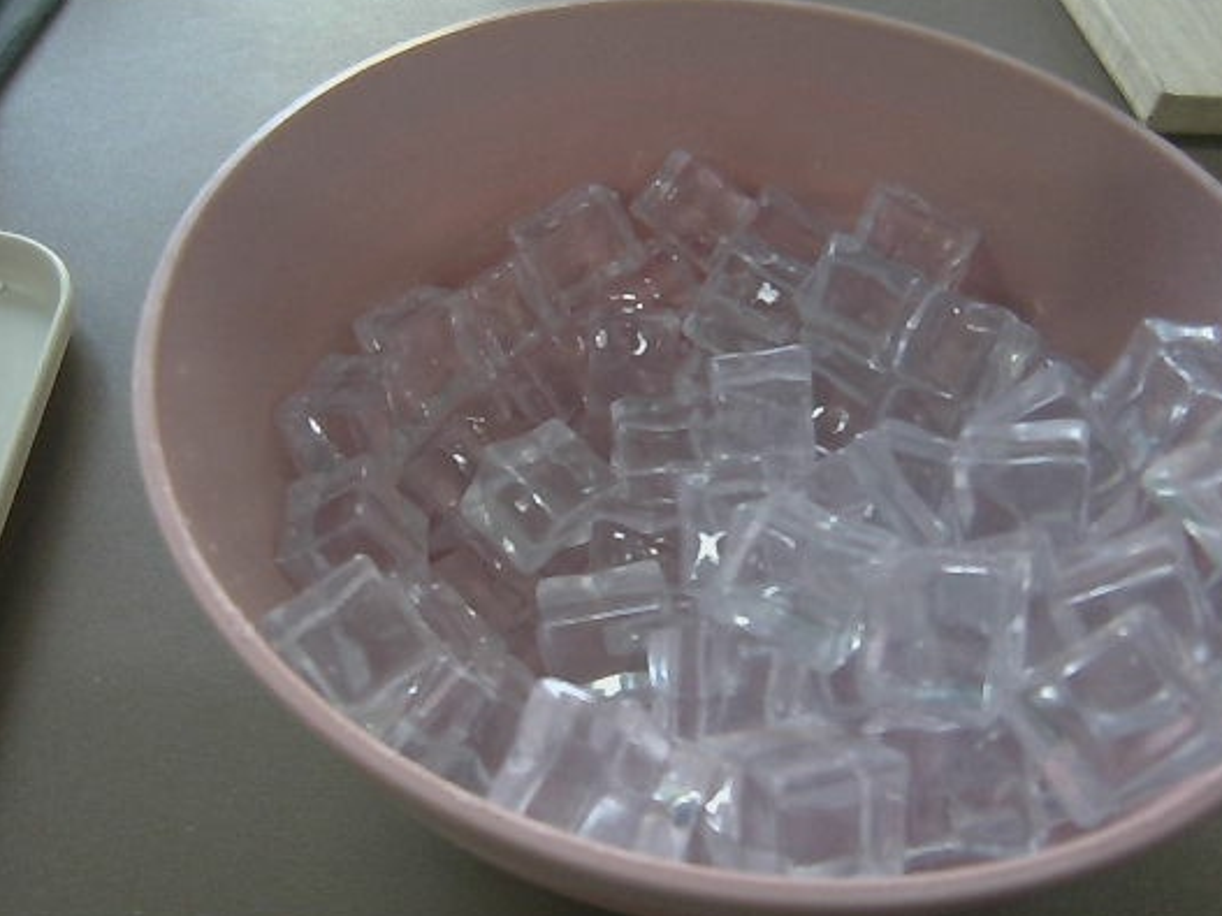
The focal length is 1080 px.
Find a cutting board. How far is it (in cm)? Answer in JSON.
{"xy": [1199, 8], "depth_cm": 40.7}
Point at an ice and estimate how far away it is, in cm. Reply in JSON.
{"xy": [808, 803], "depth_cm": 15.2}
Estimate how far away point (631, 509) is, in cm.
22.3
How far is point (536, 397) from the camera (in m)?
0.24
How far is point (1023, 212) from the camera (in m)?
0.24
